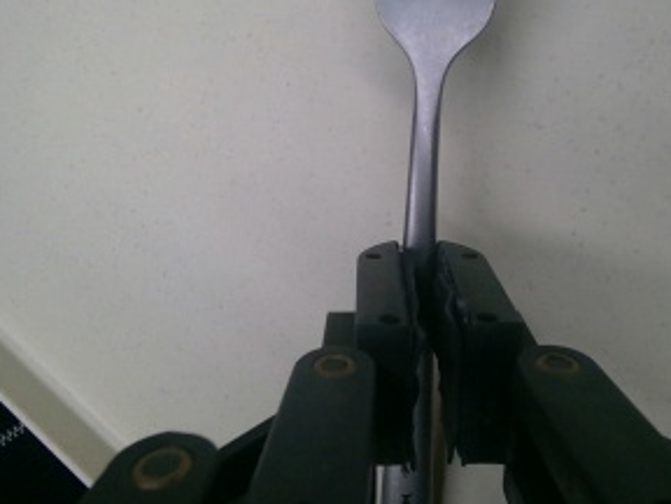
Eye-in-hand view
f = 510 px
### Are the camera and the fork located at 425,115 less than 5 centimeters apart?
no

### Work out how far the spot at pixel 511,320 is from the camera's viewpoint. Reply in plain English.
7.2 centimeters, roughly.

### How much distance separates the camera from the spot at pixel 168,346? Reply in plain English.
It's about 16.0 centimeters away.

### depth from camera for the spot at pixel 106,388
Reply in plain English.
17.4 centimeters.

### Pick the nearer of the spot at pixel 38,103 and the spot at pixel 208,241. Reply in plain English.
The nearer one is the spot at pixel 208,241.

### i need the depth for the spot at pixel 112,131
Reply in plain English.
The depth is 16.1 centimeters.

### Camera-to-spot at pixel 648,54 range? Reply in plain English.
Estimated at 9.8 centimeters.

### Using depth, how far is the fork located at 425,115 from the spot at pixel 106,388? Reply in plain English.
Straight line: 14.3 centimeters.

